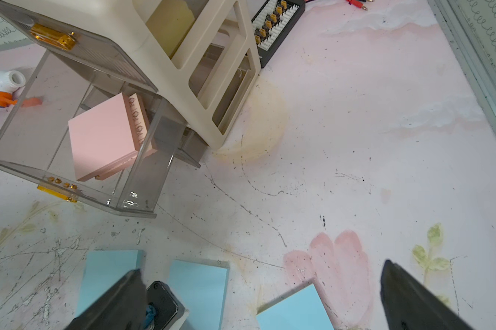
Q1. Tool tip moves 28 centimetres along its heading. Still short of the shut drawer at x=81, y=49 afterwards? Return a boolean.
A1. False

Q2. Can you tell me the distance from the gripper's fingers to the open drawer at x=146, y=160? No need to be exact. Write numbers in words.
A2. Nineteen centimetres

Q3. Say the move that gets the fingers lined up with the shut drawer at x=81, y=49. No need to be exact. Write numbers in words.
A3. Left by seventeen centimetres, up by five centimetres

